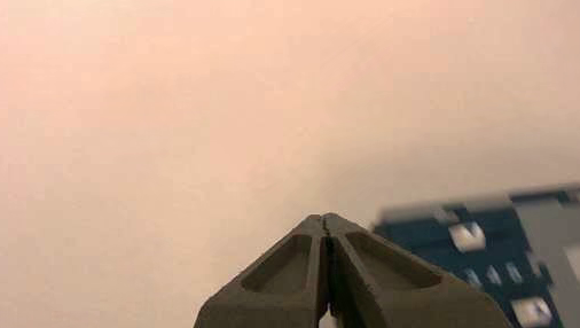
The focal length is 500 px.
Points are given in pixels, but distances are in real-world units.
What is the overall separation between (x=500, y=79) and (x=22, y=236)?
496mm

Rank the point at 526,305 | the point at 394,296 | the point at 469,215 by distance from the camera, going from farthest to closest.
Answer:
the point at 469,215, the point at 526,305, the point at 394,296

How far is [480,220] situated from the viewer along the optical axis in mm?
359

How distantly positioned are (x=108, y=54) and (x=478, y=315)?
521 millimetres

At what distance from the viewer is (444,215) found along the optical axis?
1.178ft

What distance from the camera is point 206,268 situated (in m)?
0.417

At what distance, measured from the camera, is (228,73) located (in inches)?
20.55

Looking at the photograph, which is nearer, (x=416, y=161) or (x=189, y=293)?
(x=189, y=293)

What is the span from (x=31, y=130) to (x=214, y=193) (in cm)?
19.1

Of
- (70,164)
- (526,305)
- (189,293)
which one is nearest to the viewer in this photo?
(526,305)

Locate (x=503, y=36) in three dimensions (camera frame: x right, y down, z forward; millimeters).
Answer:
(249, -149, 571)

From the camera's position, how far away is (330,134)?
1.609ft

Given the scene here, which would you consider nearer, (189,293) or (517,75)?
(189,293)

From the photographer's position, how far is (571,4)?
0.604m

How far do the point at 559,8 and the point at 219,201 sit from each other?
47.9 centimetres

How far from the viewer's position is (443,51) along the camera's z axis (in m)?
0.554

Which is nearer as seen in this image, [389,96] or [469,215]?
[469,215]

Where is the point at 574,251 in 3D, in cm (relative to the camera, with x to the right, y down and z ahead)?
(20.2, 6.2, 35.1)

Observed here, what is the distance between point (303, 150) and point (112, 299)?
0.212m

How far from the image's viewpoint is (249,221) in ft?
1.444

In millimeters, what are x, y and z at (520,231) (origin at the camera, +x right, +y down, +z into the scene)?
(166, 48, 357)

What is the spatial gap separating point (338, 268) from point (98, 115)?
428 mm

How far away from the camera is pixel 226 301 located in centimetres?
8.7
